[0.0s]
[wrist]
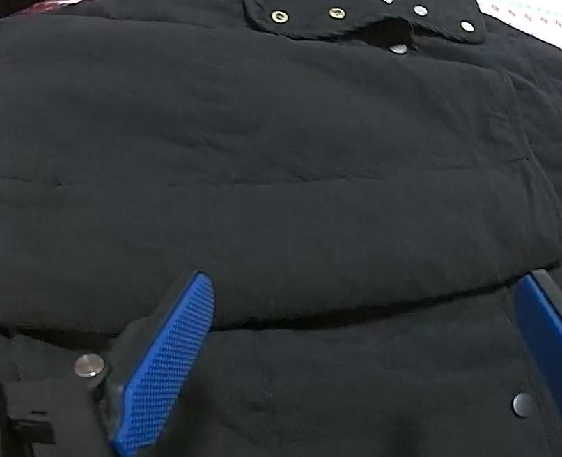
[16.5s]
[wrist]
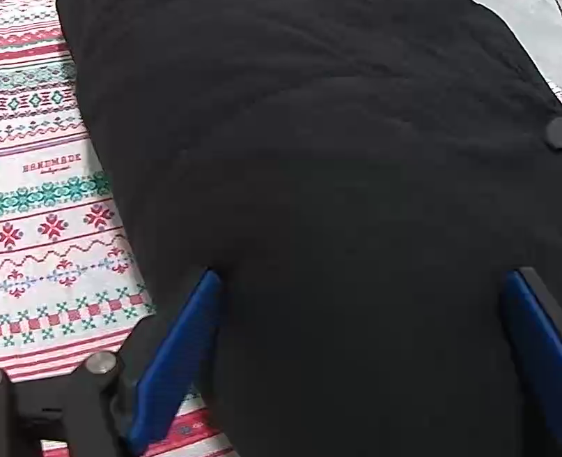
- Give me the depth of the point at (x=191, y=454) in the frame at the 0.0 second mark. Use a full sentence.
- The point at (x=191, y=454) in the frame at the 0.0 second mark lies at roughly 0.152 metres from the camera.
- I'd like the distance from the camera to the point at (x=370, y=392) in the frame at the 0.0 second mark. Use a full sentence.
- The range from the camera to the point at (x=370, y=392) in the frame at the 0.0 second mark is 0.177 metres.
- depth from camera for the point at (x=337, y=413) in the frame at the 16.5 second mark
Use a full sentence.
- The point at (x=337, y=413) in the frame at the 16.5 second mark lies at roughly 0.106 metres from the camera.
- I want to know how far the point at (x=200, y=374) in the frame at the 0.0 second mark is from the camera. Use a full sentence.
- The point at (x=200, y=374) in the frame at the 0.0 second mark is at a depth of 0.166 metres.
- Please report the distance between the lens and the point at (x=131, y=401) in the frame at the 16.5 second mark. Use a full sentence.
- The point at (x=131, y=401) in the frame at the 16.5 second mark lies at roughly 0.076 metres from the camera.
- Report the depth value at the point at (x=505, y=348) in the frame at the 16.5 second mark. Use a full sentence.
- The camera is separated from the point at (x=505, y=348) in the frame at the 16.5 second mark by 0.104 metres.
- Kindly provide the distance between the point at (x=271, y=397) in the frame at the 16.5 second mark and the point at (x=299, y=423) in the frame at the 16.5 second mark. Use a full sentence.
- The point at (x=299, y=423) in the frame at the 16.5 second mark lies at a distance from the point at (x=271, y=397) in the frame at the 16.5 second mark of about 0.011 metres.
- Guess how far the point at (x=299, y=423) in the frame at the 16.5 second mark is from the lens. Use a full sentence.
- The point at (x=299, y=423) in the frame at the 16.5 second mark has a depth from the camera of 0.110 metres.
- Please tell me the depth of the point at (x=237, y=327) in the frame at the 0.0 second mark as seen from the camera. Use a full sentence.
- The depth of the point at (x=237, y=327) in the frame at the 0.0 second mark is 0.177 metres.
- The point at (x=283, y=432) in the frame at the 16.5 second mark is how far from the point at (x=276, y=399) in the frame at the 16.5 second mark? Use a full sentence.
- The estimated distance from the point at (x=283, y=432) in the frame at the 16.5 second mark to the point at (x=276, y=399) in the frame at the 16.5 second mark is 0.010 metres.
